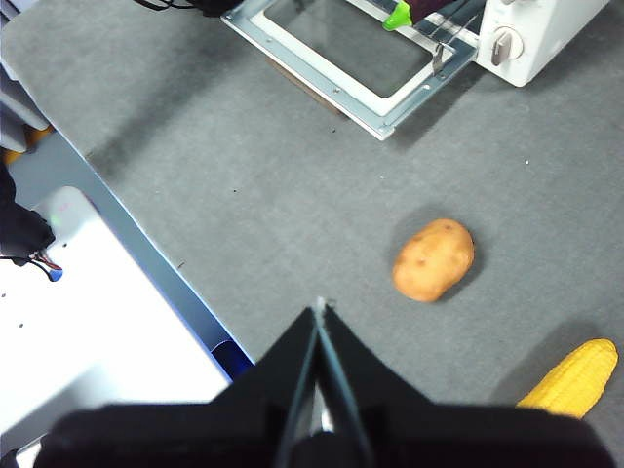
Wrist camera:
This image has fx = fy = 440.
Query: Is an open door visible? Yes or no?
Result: yes
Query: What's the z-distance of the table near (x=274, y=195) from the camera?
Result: 53 centimetres
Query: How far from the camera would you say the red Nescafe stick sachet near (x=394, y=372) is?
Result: no red Nescafe stick sachet visible
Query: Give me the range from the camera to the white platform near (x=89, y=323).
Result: 50 centimetres
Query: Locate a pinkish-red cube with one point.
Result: not in view
